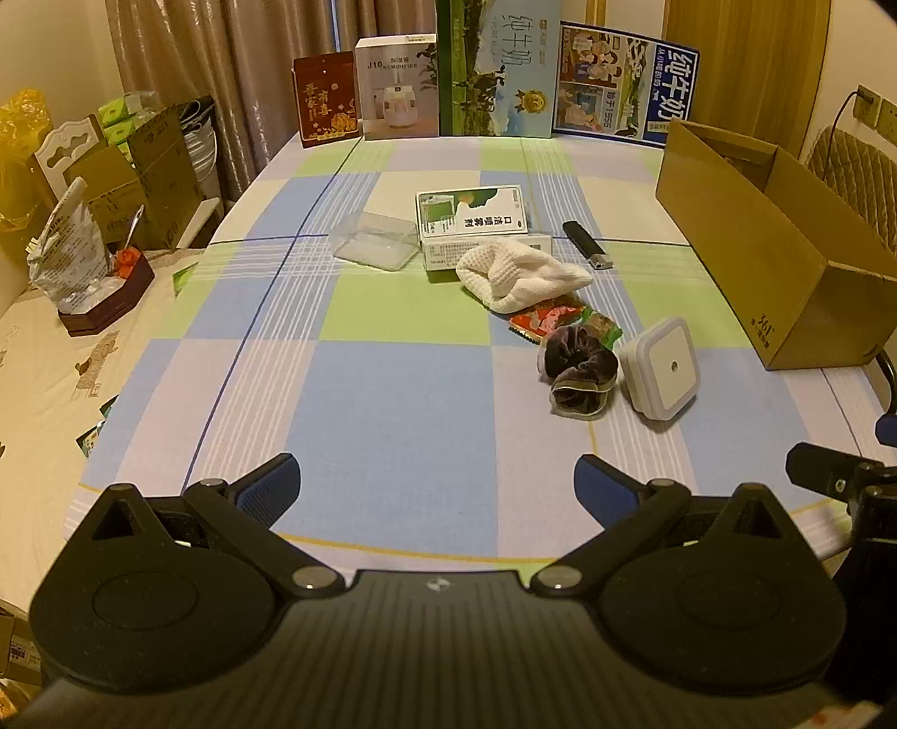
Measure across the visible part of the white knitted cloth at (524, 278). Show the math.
True span ≈ 6.0 cm
Opposite edges: (511, 237), (534, 305)
Span in pixels = √((534 - 511)² + (305 - 237)²) = 72 px
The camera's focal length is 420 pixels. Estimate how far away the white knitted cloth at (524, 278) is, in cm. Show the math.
Distance from the camera = focal length · true span / span in pixels = 420 · 6.0 / 72 = 35.0 cm
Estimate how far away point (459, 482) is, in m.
0.267
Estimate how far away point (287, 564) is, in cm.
6.3
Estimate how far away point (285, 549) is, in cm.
6.7
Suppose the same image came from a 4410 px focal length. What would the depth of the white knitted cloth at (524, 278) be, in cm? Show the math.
Distance from the camera = focal length · true span / span in pixels = 4410 · 6.0 / 72 = 367.5 cm
